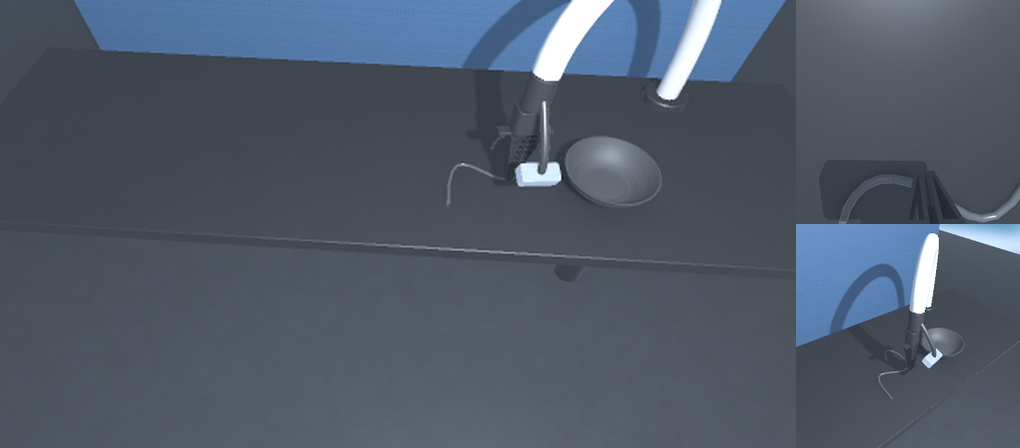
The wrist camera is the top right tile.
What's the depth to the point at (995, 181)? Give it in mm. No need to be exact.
~146 millimeters
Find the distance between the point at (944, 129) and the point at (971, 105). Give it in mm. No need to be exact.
~24 millimeters
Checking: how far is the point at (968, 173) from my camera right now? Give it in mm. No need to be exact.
~140 millimeters
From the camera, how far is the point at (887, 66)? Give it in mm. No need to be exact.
~106 millimeters
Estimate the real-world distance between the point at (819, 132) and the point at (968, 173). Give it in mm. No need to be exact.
~113 millimeters
